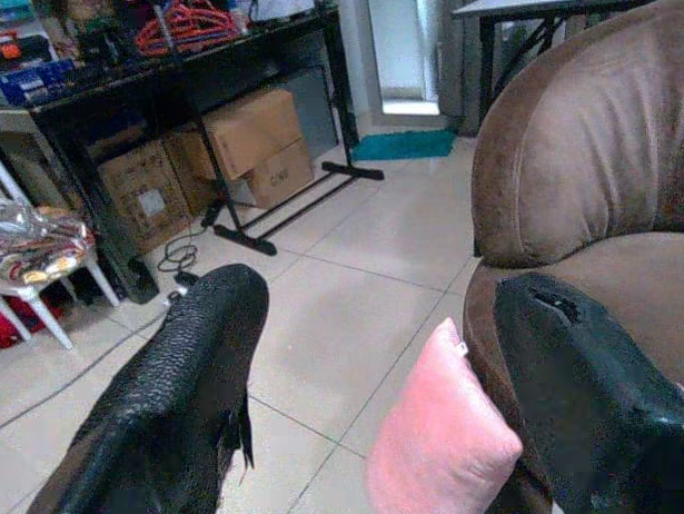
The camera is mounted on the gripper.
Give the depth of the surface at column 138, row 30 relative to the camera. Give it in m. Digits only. 1.5
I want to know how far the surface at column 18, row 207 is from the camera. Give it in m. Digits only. 1.3
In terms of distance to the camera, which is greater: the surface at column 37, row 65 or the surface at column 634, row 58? surface at column 37, row 65
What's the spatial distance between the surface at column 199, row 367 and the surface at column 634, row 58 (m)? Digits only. 0.9
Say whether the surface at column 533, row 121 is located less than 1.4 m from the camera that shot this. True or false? true
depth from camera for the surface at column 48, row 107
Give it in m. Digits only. 1.2
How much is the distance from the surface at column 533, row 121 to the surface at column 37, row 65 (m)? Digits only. 1.6
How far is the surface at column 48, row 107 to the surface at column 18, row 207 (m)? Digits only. 0.3
